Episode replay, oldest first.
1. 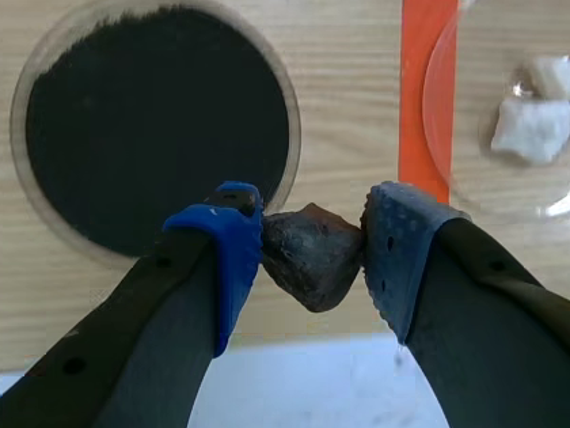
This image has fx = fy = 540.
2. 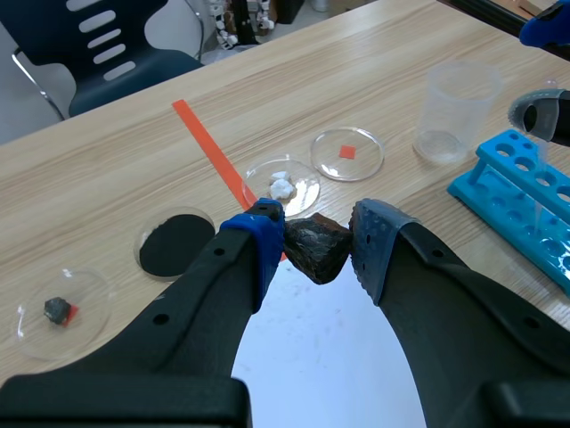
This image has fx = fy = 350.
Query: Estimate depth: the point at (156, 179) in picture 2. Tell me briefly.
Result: Depth: 44.4 centimetres.
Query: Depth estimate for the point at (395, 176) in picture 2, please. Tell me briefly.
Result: About 42.2 centimetres from the camera.
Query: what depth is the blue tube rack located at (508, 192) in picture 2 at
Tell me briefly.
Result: Depth: 37.9 centimetres.
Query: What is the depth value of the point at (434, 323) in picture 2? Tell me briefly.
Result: The depth is 9.6 centimetres.
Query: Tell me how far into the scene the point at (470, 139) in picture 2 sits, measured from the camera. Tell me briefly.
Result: I'd estimate 39.7 centimetres.
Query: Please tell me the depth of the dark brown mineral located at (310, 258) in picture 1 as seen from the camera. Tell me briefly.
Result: That's 14.1 centimetres.
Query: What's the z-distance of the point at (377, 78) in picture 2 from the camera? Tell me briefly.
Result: It's about 53.8 centimetres away.
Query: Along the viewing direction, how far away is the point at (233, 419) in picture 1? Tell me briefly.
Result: 20.4 centimetres or so.
